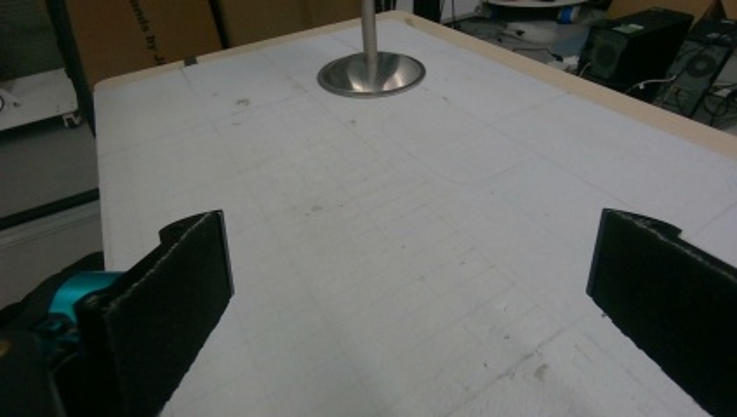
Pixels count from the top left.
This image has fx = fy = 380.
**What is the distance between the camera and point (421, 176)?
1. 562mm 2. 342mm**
2

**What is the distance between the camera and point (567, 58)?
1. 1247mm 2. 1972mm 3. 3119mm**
2

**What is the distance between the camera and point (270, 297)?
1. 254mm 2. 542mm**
1

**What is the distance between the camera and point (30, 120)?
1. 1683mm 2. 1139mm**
1

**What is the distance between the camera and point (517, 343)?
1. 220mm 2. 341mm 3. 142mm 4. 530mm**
1

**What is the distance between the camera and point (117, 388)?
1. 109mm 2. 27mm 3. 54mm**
3

